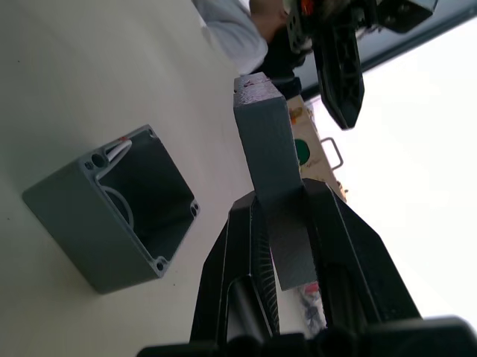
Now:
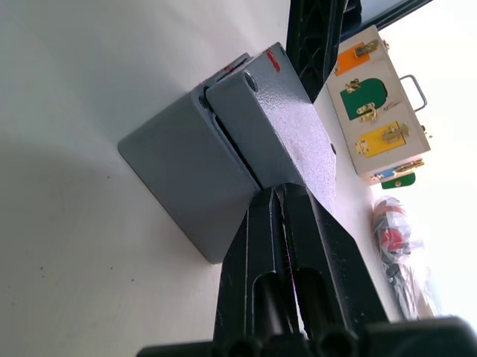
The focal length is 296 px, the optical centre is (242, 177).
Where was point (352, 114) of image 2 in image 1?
hidden
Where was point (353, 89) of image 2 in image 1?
hidden
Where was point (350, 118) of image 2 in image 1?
hidden
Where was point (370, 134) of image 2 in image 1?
hidden
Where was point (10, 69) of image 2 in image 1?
out of view
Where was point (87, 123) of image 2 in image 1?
out of view
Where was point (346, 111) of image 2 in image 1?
hidden
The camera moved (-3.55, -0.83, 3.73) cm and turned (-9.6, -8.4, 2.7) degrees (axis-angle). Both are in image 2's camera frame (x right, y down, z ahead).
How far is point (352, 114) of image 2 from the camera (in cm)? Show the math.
In image 1: hidden, so can't triangulate
Depth: about 52.0 cm
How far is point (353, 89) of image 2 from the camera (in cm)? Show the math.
In image 1: hidden, so can't triangulate
Depth: about 52.2 cm
